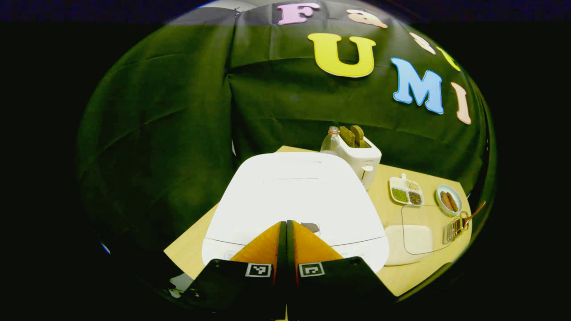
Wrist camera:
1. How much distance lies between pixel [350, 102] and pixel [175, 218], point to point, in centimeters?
121.1
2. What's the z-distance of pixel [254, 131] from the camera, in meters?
0.855
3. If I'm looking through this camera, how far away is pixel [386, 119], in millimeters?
576
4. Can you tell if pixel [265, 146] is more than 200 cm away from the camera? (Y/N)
N
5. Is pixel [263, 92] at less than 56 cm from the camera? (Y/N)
N
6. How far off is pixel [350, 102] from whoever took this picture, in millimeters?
600
